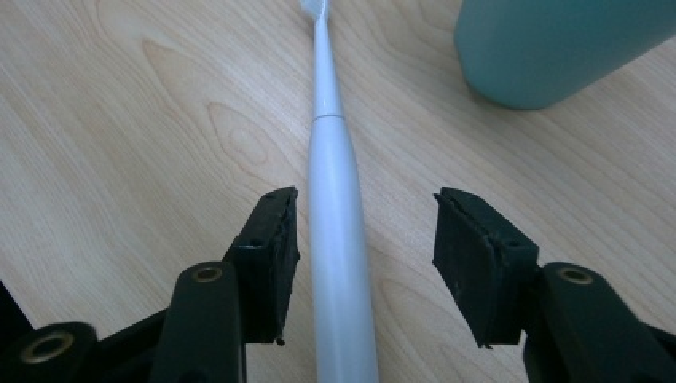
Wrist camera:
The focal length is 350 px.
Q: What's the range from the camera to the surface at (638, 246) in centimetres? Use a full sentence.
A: The surface at (638, 246) sits 16.3 cm from the camera.
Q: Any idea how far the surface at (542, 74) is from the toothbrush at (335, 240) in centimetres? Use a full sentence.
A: The Euclidean distance from the surface at (542, 74) to the toothbrush at (335, 240) measures 11.2 cm.
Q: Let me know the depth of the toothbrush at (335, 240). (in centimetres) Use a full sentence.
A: The distance from the camera to the toothbrush at (335, 240) is 14.9 cm.
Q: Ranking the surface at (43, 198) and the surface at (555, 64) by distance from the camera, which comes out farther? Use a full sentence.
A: Between the surface at (43, 198) and the surface at (555, 64), the greater distance from the camera belongs to the surface at (43, 198).
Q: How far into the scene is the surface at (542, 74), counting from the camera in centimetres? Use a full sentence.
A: The z-distance from the camera to the surface at (542, 74) is 14.5 cm.
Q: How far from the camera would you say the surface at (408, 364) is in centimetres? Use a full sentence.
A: The distance from the camera to the surface at (408, 364) comes out to 15.4 cm.
